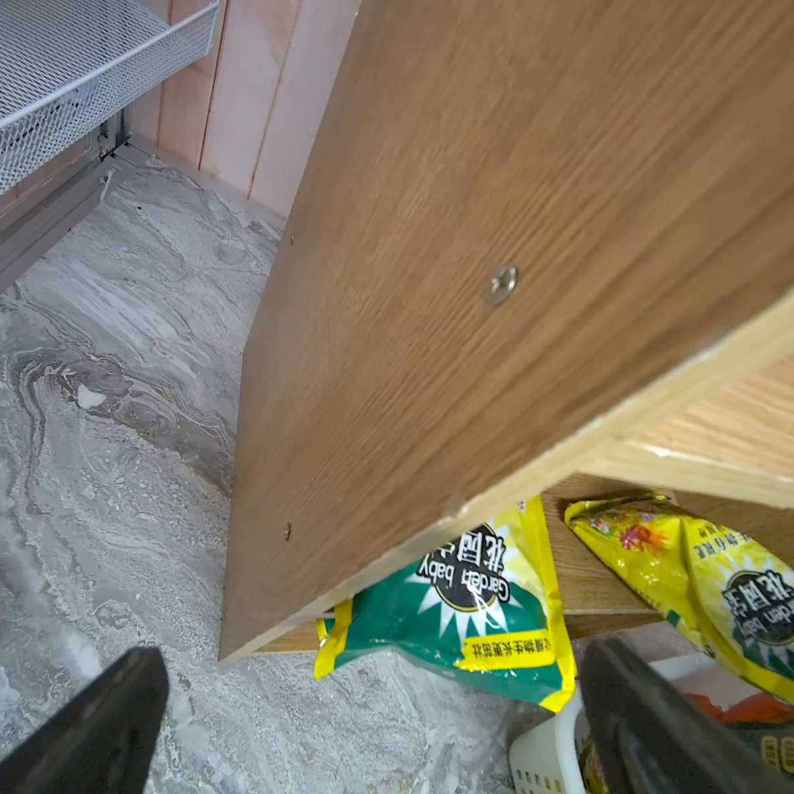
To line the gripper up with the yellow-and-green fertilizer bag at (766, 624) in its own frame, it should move 19.5cm to the right and 10.1cm down.
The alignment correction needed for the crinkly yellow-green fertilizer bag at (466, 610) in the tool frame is 3.9cm to the right and 6.7cm down.
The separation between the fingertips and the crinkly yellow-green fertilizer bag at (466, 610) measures 10.3cm.
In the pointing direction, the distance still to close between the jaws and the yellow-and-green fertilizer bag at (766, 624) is 8.9cm.
